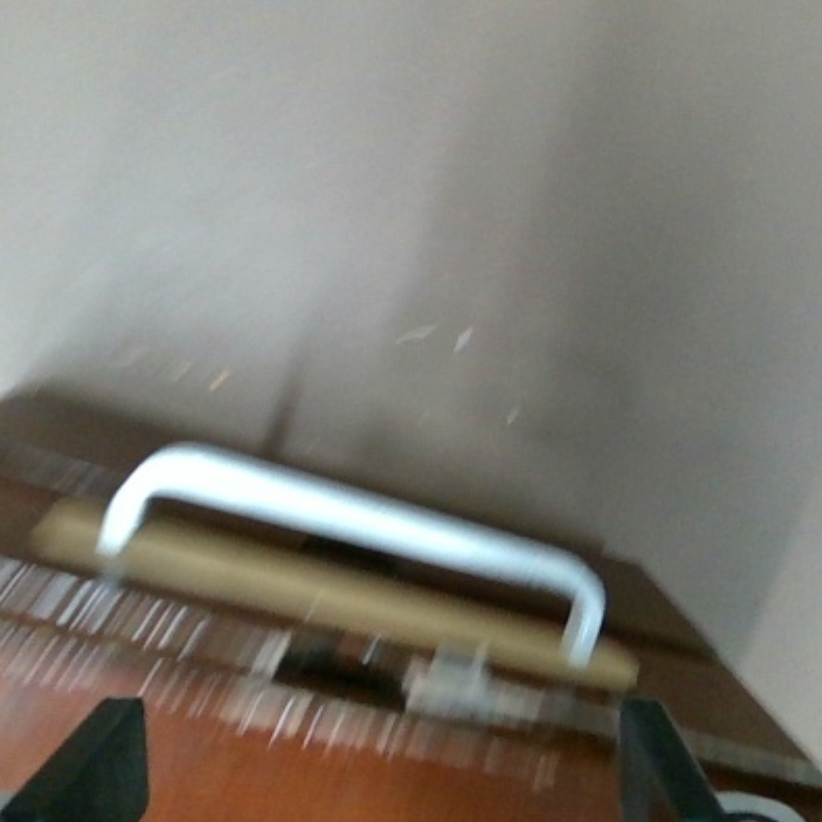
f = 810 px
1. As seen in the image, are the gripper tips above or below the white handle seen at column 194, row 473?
below
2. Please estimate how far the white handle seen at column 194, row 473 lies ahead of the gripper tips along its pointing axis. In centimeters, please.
8.6 centimeters
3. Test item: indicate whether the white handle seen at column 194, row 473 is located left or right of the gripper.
left
